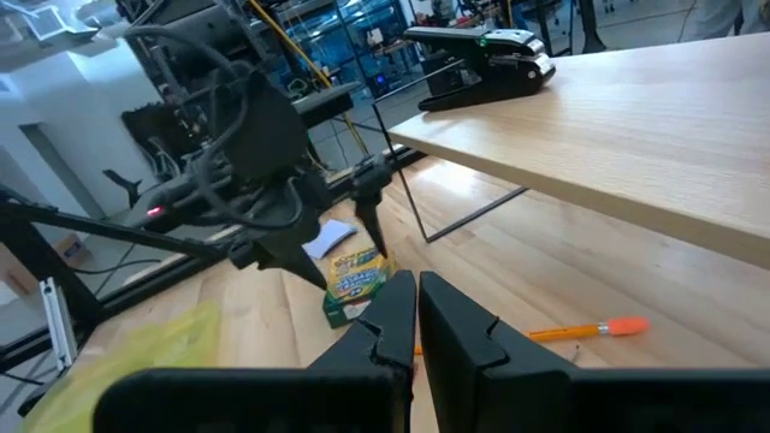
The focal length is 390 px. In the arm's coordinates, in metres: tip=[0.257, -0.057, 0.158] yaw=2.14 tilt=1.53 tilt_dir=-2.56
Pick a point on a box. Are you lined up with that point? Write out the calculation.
Box: at (362, 270)
Where the gripper would land, going straight down: below the image
Offset right in the image ≈ -0.082 m
Offset up in the image ≈ 0.260 m
Image right, in the arm's axes = (cos(yaw), sin(yaw)) = (cos(2.14), sin(2.14)) = (-0.539, 0.842)
Image up, in the arm's axes = (-sin(yaw), cos(yaw)) = (-0.842, -0.539)
Move = offset right × image right + offset up × image up = -0.082 × (-0.539, 0.842) + 0.260 × (-0.842, -0.539) = (-0.175, -0.209) m
Target = tip + move = (0.257, -0.057) + (-0.175, -0.209) = (0.082, -0.266) m
Length of the move = √((-0.175)² + (-0.209)²) = 0.273 m
Lined up (within 0.02 m)? 0.273 ≥ 0.02, so no
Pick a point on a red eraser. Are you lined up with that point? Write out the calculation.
Red eraser: at (623, 325)
Where the gripper would land, going straight down: below the image
Offset right in the image ≈ 0.106 m
Offset up in the image ≈ 0.130 m
Image right, in the arm's axes = (cos(yaw), sin(yaw)) = (cos(2.14), sin(2.14)) = (-0.539, 0.842)
Image up, in the arm's axes = (-sin(yaw), cos(yaw)) = (-0.842, -0.539)
Move = offset right × image right + offset up × image up = 0.106 × (-0.539, 0.842) + 0.130 × (-0.842, -0.539) = (-0.167, 0.019) m
Target = tip + move = (0.257, -0.057) + (-0.167, 0.019) = (0.090, -0.038) m
Length of the move = √((-0.167)² + 0.019²) = 0.168 m
Lined up (within 0.02 m)? 0.168 ≥ 0.02, so no
